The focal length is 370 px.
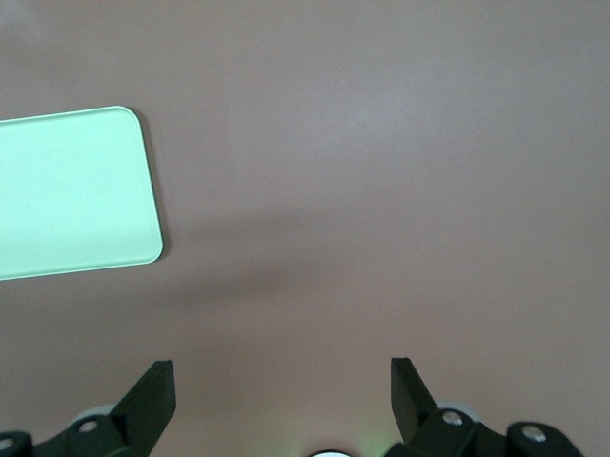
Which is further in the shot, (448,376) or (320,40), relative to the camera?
(448,376)

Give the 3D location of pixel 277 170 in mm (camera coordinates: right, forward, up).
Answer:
(-49, 614, 98)

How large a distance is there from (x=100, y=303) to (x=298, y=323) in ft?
1.190

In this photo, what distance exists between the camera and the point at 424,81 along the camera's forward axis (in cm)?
58.1

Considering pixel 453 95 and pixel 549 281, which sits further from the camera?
pixel 549 281

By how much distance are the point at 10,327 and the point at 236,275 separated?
0.441m

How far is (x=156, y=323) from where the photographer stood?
672 millimetres

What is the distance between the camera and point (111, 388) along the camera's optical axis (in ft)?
2.295

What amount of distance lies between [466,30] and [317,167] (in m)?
0.310

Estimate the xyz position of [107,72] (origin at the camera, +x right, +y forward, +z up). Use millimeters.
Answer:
(-323, 589, 254)

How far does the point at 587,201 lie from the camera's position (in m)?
0.612

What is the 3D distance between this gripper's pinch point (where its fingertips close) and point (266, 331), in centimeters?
52.6

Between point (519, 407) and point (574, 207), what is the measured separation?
0.385 meters

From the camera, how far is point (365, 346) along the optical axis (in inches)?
26.43

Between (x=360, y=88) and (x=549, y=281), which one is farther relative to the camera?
(x=549, y=281)

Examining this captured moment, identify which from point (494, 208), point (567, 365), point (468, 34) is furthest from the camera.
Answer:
point (567, 365)

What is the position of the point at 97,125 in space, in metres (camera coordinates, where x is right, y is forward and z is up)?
(-0.345, 0.602, 0.173)

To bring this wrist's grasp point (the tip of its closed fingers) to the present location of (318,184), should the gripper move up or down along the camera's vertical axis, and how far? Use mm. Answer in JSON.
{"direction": "up", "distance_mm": 136}

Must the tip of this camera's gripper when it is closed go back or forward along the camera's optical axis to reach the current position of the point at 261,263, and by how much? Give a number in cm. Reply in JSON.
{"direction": "forward", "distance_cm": 48.2}

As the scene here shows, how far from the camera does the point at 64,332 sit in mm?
680

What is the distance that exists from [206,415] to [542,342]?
642 mm

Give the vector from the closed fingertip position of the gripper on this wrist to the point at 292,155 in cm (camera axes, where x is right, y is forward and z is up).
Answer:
(-1.4, 44.5, 18.2)

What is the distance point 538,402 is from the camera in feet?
2.250

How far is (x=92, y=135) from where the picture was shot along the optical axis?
1.987 ft

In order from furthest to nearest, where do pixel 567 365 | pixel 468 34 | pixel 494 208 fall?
pixel 567 365
pixel 494 208
pixel 468 34

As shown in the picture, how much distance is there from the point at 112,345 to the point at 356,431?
49.0 cm

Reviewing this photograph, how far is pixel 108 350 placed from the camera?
26.96 inches
